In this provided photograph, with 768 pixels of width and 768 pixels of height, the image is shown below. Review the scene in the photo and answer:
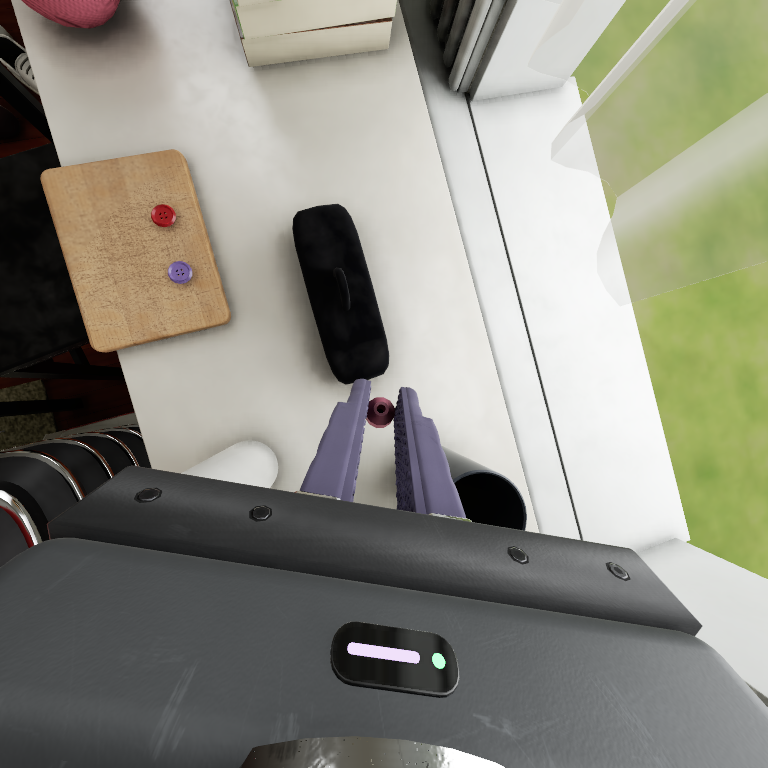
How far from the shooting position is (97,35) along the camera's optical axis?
37.4 centimetres

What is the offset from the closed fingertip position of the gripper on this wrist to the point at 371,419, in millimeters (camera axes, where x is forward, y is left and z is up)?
(-9, 7, -12)

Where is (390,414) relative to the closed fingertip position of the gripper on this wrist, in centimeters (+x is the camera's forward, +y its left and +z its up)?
(-0.8, -0.5, -0.9)

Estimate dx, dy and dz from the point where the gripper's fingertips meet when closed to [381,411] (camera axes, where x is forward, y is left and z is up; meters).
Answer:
(-0.001, 0.001, -0.008)

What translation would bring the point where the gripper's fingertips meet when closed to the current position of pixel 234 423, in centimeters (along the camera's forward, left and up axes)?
(18.4, 19.0, -4.0)

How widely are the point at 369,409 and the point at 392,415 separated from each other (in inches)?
0.62

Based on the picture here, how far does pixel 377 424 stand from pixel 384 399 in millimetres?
18

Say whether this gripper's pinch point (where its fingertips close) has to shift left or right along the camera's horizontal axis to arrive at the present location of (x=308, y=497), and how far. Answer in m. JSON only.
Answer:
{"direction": "left", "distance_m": 0.017}

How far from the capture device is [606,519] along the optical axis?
20.76 inches

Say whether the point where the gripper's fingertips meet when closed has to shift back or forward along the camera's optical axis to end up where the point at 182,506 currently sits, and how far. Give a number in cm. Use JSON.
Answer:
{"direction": "back", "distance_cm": 14.3}

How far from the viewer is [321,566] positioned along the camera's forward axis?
5.8cm

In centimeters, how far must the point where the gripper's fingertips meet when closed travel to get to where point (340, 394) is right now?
21.0

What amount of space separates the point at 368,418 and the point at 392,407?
1.7cm

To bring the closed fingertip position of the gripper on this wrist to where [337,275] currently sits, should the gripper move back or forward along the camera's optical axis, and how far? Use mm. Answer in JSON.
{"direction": "forward", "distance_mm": 116}

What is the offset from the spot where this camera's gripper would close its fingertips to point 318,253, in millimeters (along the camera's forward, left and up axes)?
(151, 76, 163)

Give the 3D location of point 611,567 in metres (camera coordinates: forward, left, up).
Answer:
(0.071, -0.053, -0.043)

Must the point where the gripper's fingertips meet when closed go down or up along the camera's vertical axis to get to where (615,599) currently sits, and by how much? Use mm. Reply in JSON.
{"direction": "down", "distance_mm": 34}

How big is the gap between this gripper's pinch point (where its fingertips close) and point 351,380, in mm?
168

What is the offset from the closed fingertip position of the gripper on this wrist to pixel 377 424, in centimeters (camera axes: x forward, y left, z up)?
(-0.9, 0.3, -1.6)

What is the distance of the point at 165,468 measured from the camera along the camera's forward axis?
15.00 inches
